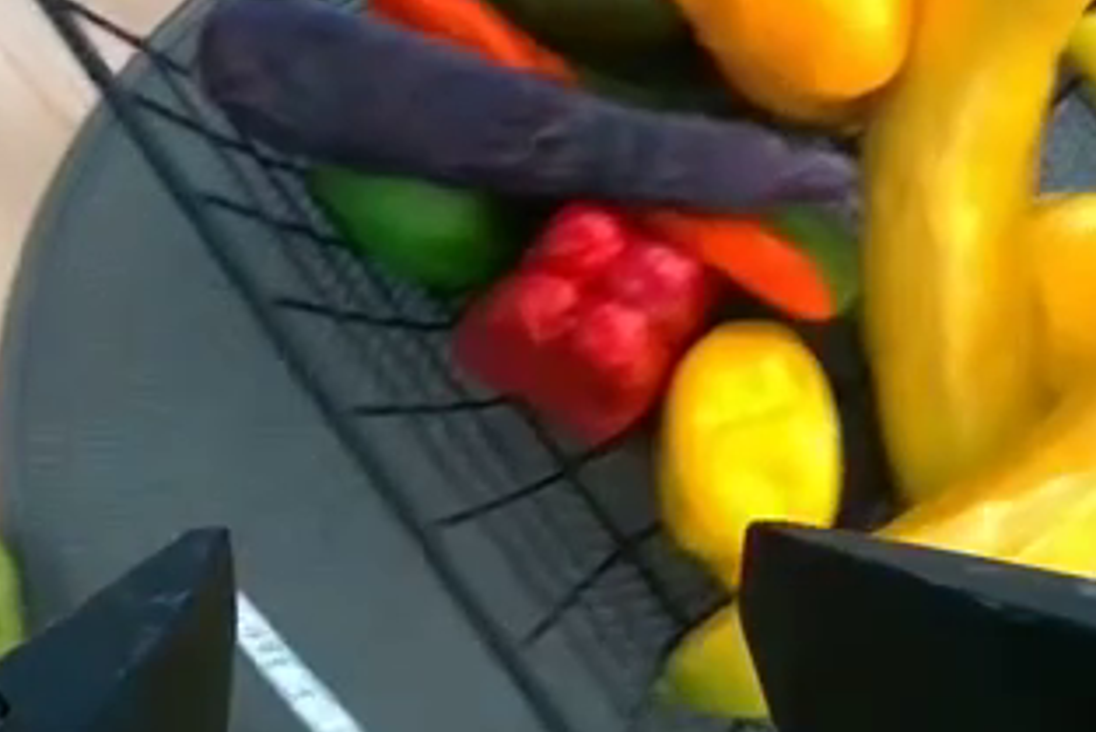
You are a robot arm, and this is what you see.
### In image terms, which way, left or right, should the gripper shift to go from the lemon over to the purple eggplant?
Left.

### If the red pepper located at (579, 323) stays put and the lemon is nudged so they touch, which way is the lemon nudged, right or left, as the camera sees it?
Left.

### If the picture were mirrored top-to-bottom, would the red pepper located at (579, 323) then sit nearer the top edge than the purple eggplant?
Yes.

